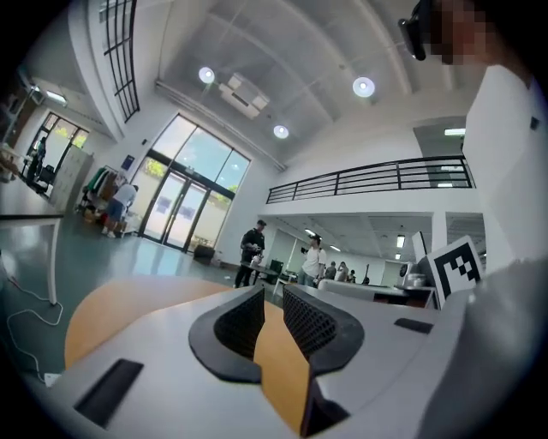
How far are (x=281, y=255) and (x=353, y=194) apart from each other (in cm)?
393.0

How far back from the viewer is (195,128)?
3391 millimetres

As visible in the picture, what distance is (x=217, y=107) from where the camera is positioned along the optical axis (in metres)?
3.33

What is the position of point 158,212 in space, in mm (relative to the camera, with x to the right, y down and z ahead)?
(-3349, -316, 3074)

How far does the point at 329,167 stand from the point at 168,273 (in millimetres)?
4458

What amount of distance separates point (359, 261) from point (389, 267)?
1.41 meters

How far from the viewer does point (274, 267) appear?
15.914 ft

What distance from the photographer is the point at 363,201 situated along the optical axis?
221.3 cm

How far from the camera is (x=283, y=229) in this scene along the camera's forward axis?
18.333 feet

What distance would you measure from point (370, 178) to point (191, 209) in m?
4.89

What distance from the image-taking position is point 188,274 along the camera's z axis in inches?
90.47

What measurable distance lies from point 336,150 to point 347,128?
2.862 feet

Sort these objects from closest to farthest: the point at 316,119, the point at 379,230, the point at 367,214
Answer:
the point at 367,214, the point at 379,230, the point at 316,119

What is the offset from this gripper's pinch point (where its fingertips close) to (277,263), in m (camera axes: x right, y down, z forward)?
(0.191, 1.535, 4.784)

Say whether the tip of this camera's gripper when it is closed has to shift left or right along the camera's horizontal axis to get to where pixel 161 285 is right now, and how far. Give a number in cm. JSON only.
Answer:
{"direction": "left", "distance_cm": 53.1}

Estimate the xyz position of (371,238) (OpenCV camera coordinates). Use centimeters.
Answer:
(306.6, 49.5, 344.6)

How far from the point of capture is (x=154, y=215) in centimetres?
299.7

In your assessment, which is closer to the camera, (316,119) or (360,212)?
(360,212)

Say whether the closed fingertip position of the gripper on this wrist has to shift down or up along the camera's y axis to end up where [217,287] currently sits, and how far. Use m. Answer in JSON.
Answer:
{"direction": "down", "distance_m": 0.360}

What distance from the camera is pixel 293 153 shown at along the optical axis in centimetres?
464.8

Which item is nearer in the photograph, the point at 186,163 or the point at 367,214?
the point at 367,214

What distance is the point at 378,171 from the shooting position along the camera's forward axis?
2.18 m

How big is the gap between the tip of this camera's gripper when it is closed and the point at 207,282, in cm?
84.1

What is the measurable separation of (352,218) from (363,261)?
362.8 cm

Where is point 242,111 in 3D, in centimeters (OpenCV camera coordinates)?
(-94.1, -349.2, 327.2)

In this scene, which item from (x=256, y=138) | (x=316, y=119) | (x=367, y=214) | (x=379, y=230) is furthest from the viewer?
(x=256, y=138)

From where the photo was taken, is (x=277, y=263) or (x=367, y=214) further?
(x=277, y=263)
